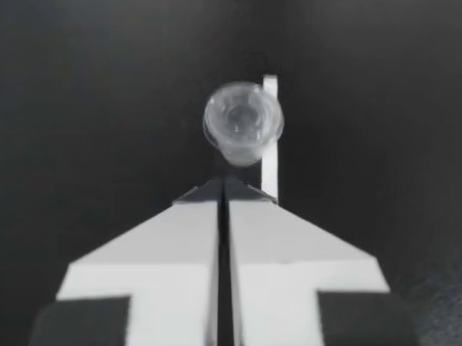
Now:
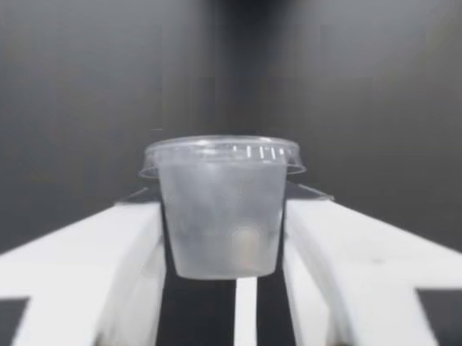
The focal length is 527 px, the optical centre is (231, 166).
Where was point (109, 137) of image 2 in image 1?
[163, 14]
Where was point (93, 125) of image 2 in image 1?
[150, 5]
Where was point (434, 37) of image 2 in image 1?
out of view
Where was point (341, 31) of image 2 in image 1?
out of view
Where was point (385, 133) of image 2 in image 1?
[379, 4]
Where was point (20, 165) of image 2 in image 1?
[99, 37]
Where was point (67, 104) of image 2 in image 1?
out of view
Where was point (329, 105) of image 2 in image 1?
out of view
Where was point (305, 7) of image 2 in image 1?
out of view
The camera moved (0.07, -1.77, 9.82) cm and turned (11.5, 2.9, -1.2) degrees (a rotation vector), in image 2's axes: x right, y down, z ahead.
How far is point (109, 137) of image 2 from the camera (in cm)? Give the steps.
In image 1: (163, 14)
Lens distortion: small
Corrected for the turn = (163, 14) rotated by (-11.5, -2.9, 1.2) degrees = (141, 121)
Shift in x = 141 - 109 = 32 px
Pixels from centre = 141 - 231 = -90 px
Depth = (focal length * move right - pixels from centre * move ahead) / shift = (527 * 0.07 - (-90) * 9.82) / 32 = (36.89 - (-883.8)) / 32 = 920.69 / 32 = 28.8 cm
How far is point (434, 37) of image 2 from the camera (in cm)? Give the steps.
In image 1: out of view, so can't triangulate
Depth: about 33.7 cm
